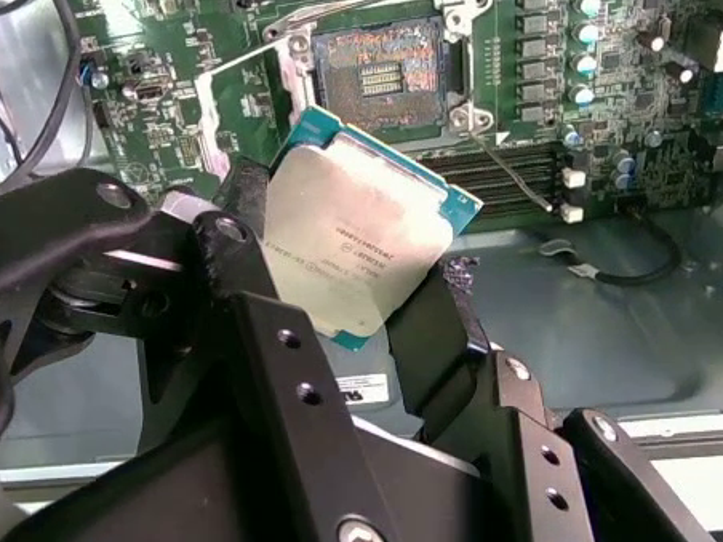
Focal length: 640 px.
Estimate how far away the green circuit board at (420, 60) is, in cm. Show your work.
Physical size: about 27.9 cm
Endpoints: (85, 60), (693, 60)
Apparent size = 693 - 85 = 608 px
Distance from the camera = focal length * physical size / apparent size = 640 * 27.9 / 608 = 29.4 cm
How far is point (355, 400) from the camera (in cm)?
25.9
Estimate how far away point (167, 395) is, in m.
0.101
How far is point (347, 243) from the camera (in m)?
0.144
